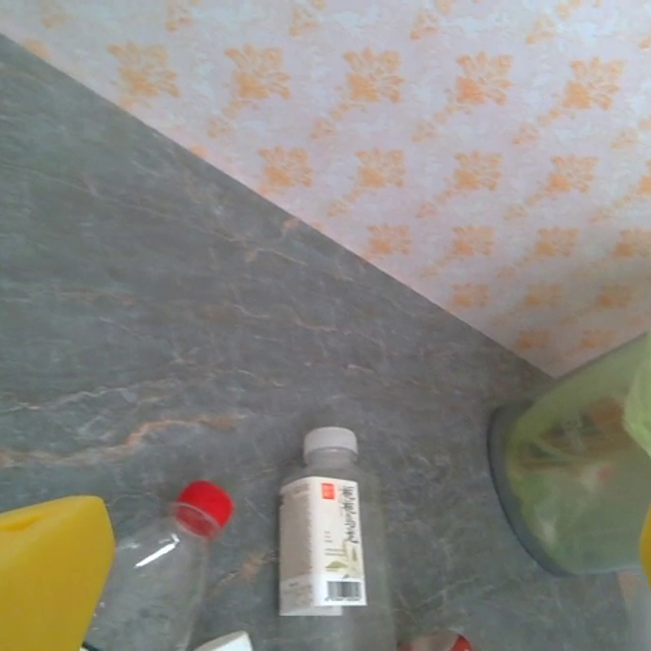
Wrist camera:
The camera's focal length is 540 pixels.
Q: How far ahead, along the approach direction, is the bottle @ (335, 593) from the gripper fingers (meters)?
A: 0.153 m
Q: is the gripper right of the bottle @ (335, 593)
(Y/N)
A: Y
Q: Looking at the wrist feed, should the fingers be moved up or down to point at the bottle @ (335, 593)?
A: down
